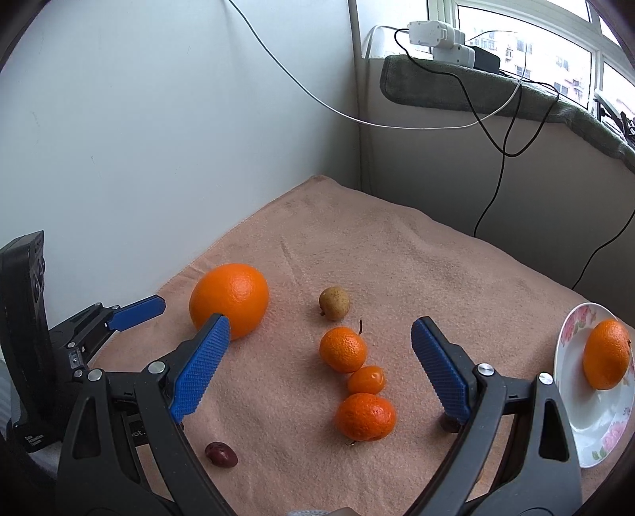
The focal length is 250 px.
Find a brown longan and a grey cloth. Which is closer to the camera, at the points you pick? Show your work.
Brown longan: at (334, 303), depth ≈ 20.1 cm
Grey cloth: at (476, 91), depth ≈ 24.2 cm
Compare the depths: 20.1 < 24.2
Closer: brown longan
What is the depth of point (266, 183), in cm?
31.8
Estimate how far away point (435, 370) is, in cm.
7.8
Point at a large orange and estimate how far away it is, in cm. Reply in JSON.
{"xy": [229, 299], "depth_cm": 18.1}
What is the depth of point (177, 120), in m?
0.184
